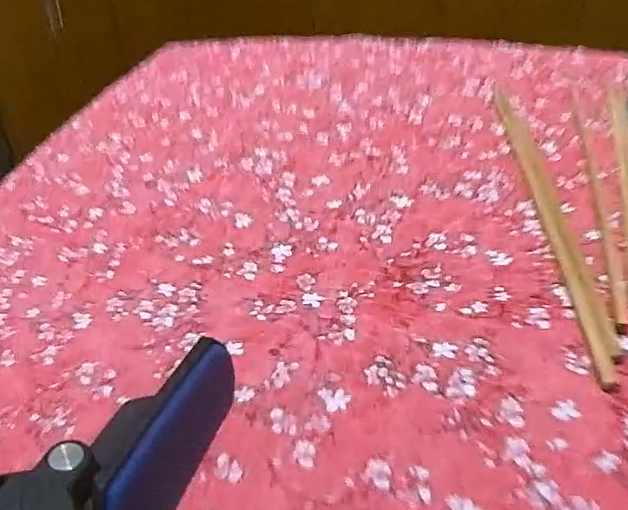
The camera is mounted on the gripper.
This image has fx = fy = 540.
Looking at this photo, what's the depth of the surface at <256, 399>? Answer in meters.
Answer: Depth: 0.222 m.
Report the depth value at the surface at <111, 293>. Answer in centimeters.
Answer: Somewhere near 28.5 cm.
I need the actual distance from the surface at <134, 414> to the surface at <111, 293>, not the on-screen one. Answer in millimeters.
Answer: Somewhere around 207 mm.
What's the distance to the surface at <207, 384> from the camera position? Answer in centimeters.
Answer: Somewhere near 11.0 cm.
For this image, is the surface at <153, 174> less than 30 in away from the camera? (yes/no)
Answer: yes
